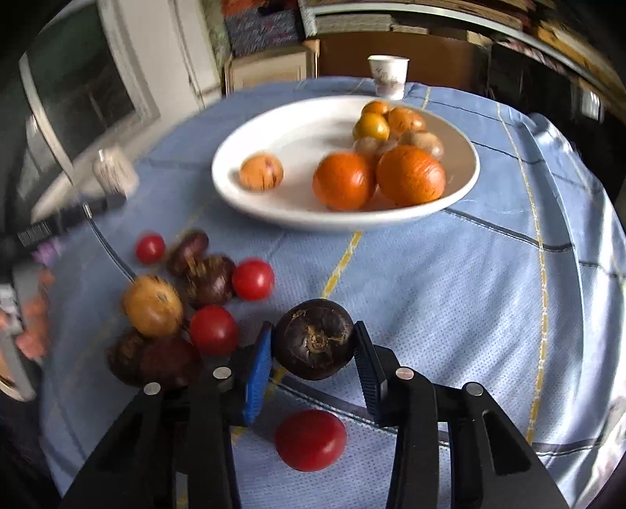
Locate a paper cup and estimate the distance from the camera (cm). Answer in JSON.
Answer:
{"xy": [387, 76], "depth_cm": 31.3}

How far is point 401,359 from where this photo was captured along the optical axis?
12.0 centimetres

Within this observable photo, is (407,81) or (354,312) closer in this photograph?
(354,312)

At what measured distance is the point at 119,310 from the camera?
0.168 metres

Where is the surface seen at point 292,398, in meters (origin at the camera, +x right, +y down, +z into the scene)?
(-0.012, 0.072, 0.118)

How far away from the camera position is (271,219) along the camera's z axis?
0.152 metres

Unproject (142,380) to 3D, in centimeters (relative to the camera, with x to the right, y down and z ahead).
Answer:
(-11.3, 7.4, 11.5)

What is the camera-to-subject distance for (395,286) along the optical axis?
0.480 ft

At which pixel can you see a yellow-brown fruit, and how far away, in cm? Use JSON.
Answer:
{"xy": [153, 305], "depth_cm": 12.5}

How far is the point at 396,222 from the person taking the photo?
13.9cm

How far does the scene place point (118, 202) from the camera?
137 millimetres

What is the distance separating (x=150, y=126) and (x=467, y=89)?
1666mm

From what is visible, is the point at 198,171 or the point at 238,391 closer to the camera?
the point at 238,391

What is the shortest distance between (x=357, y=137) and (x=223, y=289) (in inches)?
7.47

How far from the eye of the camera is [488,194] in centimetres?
18.2

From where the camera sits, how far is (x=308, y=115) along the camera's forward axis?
0.912 feet

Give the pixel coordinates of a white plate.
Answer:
(242, 199)

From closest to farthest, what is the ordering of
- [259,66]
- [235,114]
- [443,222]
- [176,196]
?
[443,222]
[176,196]
[235,114]
[259,66]

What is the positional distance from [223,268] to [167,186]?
0.743 feet

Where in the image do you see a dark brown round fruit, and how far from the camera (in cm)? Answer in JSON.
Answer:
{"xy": [313, 338], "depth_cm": 10.6}

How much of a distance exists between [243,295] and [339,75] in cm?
131.8
